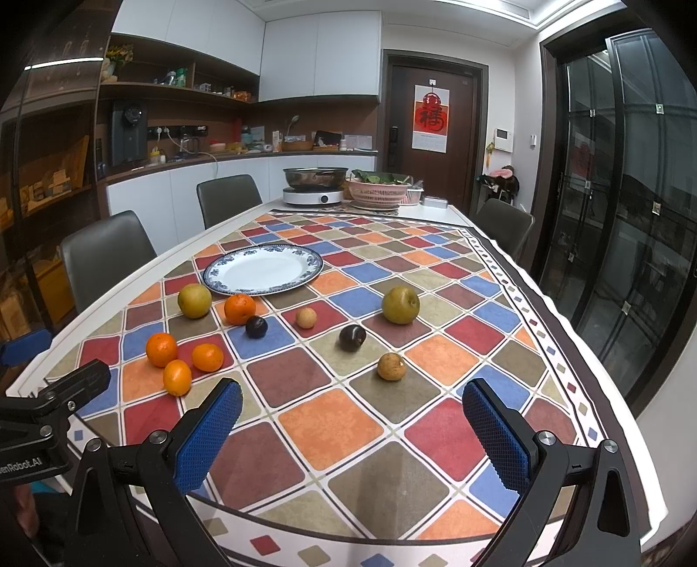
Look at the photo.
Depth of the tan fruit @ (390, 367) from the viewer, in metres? 0.249 metres
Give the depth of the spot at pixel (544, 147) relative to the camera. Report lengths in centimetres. 132.3 centimetres
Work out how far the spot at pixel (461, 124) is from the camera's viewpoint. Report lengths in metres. 2.006 metres
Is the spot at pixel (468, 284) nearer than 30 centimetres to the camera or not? nope
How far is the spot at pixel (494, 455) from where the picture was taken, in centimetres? 7.3 centimetres
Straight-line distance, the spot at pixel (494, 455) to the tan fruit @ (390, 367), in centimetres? 17.7 centimetres
